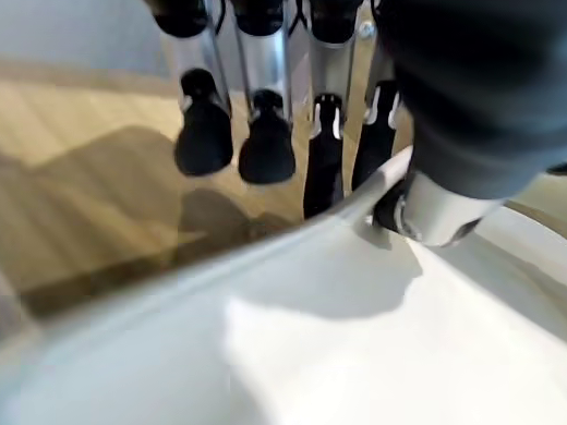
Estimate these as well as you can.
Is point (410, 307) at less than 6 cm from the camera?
no
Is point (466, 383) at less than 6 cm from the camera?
no
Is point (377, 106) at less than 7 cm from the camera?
no
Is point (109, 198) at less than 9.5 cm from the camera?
no
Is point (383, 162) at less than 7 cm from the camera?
no
